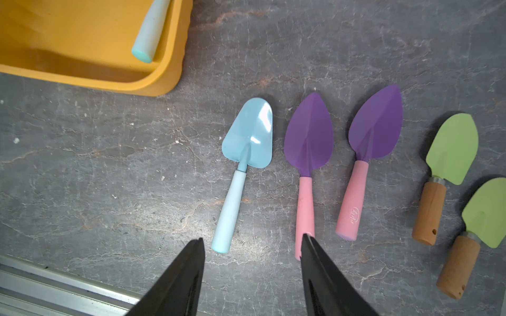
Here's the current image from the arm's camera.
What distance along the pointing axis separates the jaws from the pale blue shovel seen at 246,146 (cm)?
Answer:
Close to 17.4 centimeters.
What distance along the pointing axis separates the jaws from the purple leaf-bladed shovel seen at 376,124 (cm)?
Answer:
Close to 19.2 centimeters.
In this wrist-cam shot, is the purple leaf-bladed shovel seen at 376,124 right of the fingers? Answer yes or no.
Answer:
yes
